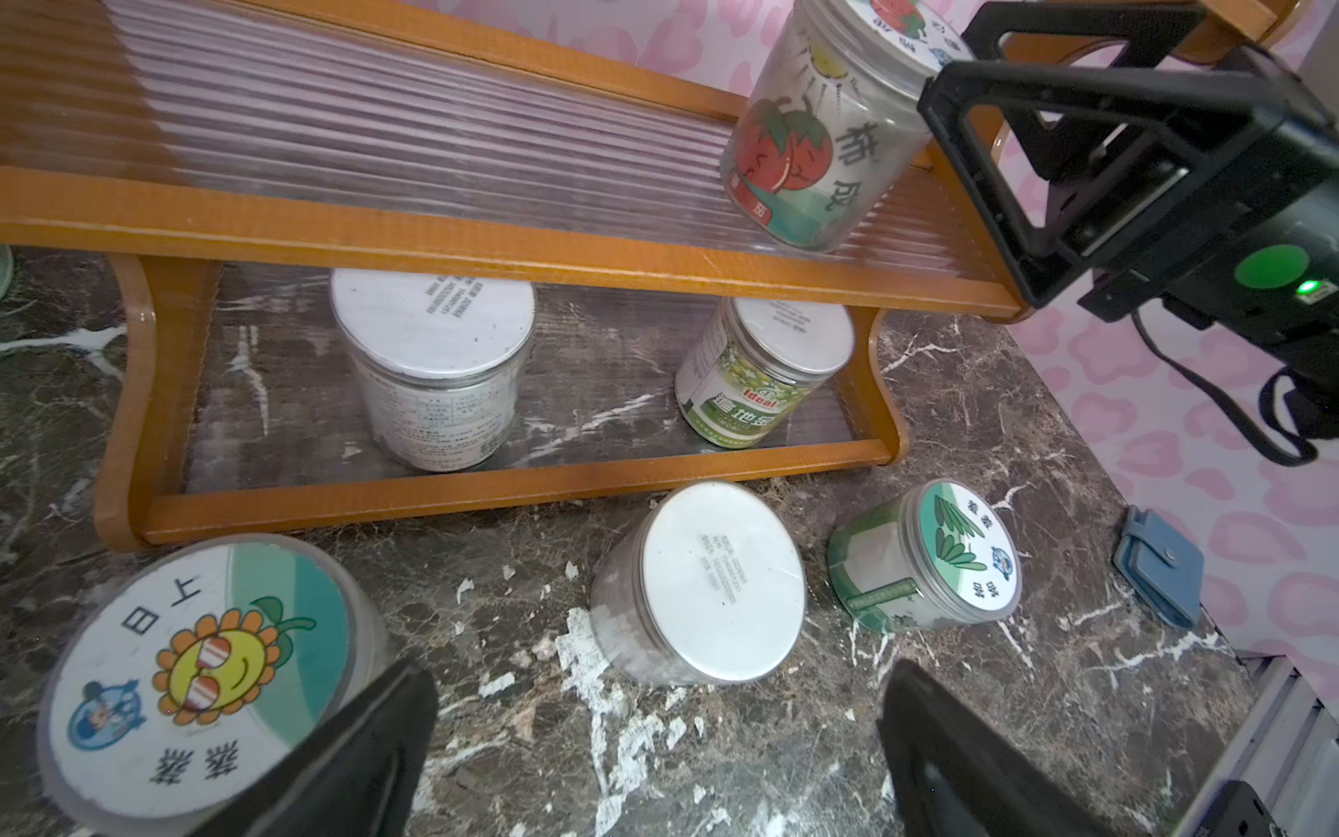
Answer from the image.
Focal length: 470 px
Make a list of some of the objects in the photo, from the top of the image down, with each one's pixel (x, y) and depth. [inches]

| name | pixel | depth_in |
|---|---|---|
| sunflower lid jar | [831, 120] | 7.7 |
| wooden shelf rack | [105, 146] | 5.5 |
| white lid jar | [439, 360] | 7.5 |
| green label jar | [755, 361] | 10.8 |
| white lid jar | [936, 554] | 11.1 |
| blue leather pouch | [1165, 568] | 18.4 |
| white lid jar | [709, 586] | 8.2 |
| sunflower lid jar | [217, 659] | 6.0 |

